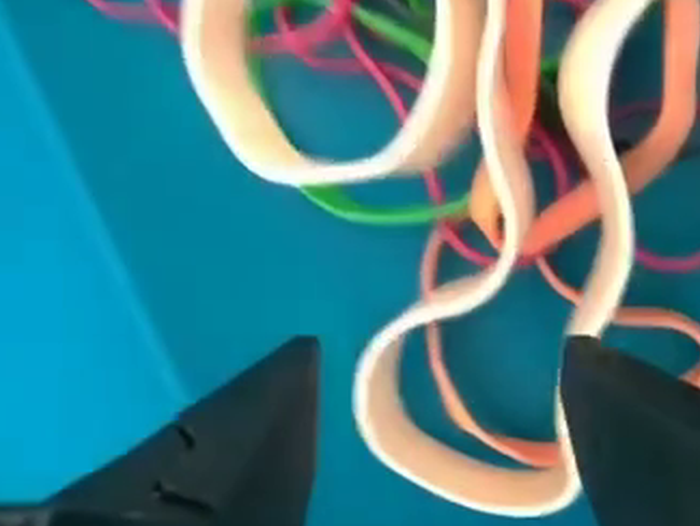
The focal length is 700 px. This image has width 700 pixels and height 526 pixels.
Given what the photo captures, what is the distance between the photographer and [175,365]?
0.614 feet

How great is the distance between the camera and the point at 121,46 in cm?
17.8

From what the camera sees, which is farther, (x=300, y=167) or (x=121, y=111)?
(x=121, y=111)

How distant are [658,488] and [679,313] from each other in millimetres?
69

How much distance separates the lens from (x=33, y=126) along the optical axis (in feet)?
0.602

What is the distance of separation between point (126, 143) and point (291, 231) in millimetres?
52

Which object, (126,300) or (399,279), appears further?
(126,300)

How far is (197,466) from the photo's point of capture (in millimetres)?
65

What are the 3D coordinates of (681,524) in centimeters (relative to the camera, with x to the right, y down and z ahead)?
(3.5, 2.7, 7.2)

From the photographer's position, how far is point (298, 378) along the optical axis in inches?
3.47

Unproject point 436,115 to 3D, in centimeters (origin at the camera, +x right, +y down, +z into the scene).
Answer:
(1.5, -2.5, 11.6)

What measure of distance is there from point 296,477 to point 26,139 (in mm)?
135

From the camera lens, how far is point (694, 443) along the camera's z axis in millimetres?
69

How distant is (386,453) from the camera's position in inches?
5.85

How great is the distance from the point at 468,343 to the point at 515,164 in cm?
5.0

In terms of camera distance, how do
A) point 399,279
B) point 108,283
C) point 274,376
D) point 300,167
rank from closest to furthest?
1. point 274,376
2. point 300,167
3. point 399,279
4. point 108,283

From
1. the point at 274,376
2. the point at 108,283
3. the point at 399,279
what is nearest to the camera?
the point at 274,376

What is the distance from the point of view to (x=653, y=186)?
5.41 inches

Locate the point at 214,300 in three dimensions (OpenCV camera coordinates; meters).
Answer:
(-0.035, 0.010, 0.181)

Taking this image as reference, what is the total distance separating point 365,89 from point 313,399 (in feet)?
0.266

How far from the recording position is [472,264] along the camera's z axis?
0.153 m

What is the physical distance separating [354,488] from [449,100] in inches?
4.06

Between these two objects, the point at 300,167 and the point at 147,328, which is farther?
the point at 147,328
